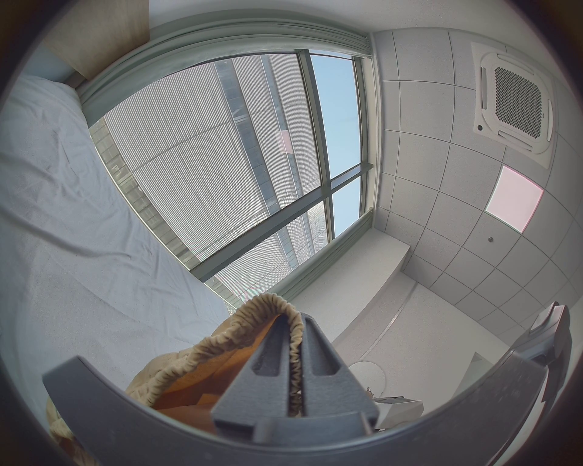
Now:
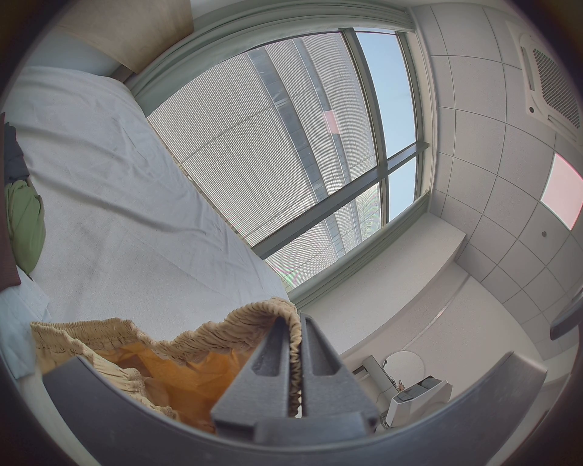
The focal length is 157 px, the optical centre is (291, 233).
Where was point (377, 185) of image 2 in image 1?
[322, 203]
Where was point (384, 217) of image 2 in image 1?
[329, 234]
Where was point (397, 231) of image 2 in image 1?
[344, 246]
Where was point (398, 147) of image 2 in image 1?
[342, 169]
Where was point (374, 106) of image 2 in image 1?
[319, 128]
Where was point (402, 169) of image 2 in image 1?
[346, 188]
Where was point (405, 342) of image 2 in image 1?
[361, 352]
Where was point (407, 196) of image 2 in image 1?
[351, 214]
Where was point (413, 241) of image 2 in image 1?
[359, 255]
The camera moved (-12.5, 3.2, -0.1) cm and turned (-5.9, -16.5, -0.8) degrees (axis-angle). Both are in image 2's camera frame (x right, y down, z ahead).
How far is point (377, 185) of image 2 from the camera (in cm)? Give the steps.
Same point in image 1: (322, 203)
Lens distortion: too large to triangulate
Depth by eye ~ 164.3 cm
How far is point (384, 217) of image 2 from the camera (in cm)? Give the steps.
Same point in image 1: (329, 234)
Lens distortion: too large to triangulate
Depth by eye ~ 197.3 cm
